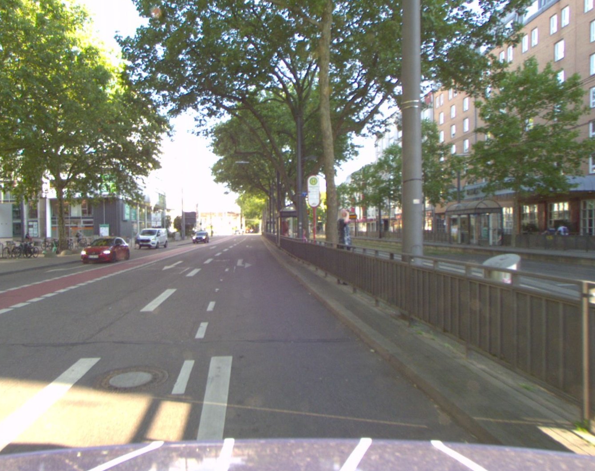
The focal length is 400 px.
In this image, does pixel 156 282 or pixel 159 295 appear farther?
pixel 156 282

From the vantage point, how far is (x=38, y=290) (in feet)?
36.5

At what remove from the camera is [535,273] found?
16.0 metres

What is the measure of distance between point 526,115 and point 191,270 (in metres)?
23.9

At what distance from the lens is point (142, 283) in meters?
12.5

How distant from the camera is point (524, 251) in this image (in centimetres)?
2362

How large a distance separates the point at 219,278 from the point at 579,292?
9.99 m

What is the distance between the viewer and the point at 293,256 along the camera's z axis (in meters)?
19.1

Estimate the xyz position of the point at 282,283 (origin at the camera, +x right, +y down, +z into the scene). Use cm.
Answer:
(-55, 144, 1229)

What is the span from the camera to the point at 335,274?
1020 centimetres

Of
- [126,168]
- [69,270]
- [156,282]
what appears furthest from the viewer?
[126,168]

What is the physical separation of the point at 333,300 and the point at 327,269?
2.55m

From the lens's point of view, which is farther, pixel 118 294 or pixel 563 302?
pixel 118 294

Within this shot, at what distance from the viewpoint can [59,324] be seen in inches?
274

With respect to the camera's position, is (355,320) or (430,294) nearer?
(430,294)

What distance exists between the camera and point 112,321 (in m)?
7.17

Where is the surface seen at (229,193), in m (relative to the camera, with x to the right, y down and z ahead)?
(-7.82, -4.66, 43.89)

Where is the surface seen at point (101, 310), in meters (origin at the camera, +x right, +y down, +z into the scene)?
(-4.30, 1.64, 8.21)

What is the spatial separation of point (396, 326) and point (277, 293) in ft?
14.8

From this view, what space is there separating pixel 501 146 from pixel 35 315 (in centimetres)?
2829

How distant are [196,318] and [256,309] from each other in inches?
56.5

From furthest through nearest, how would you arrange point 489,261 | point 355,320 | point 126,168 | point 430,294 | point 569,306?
point 126,168 > point 489,261 > point 355,320 > point 430,294 > point 569,306

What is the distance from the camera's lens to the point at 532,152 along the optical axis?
25.9 m
